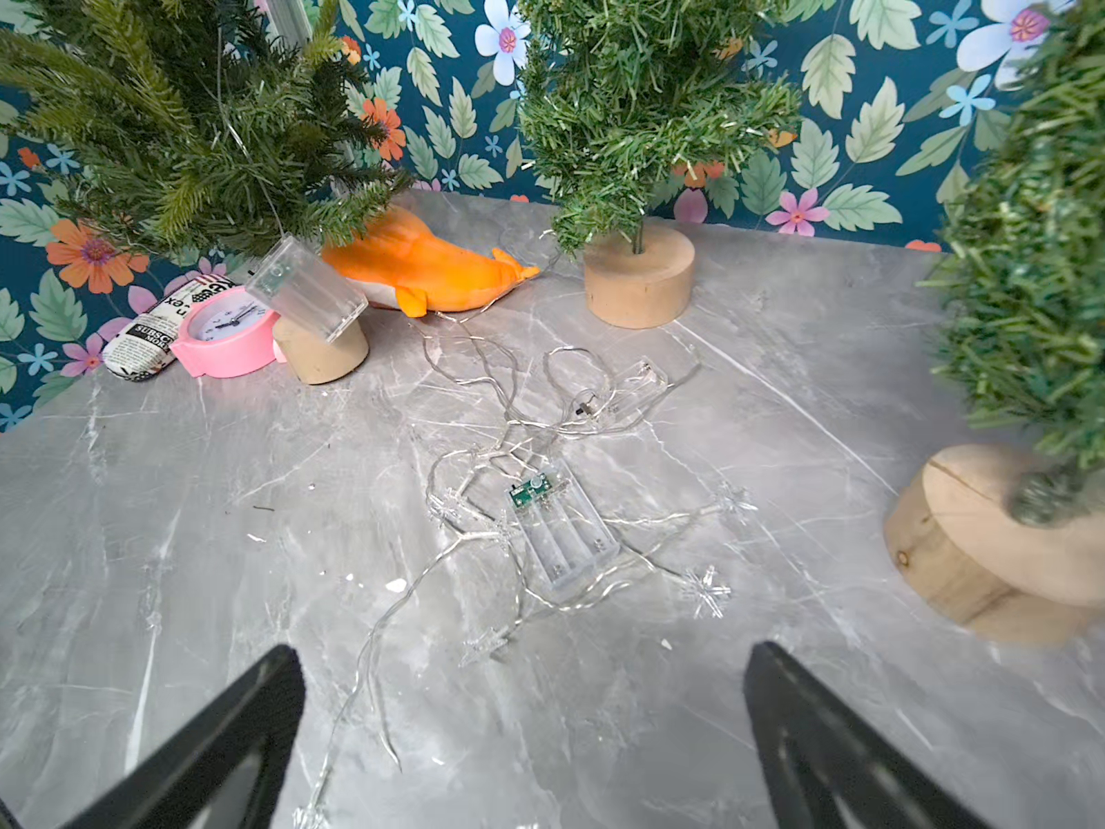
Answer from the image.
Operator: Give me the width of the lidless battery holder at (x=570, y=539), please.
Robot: around 2.2 inches
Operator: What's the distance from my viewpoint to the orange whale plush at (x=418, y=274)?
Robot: around 18.6 inches
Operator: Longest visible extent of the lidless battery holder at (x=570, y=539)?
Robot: around 3.1 inches
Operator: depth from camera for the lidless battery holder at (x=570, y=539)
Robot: around 12.7 inches
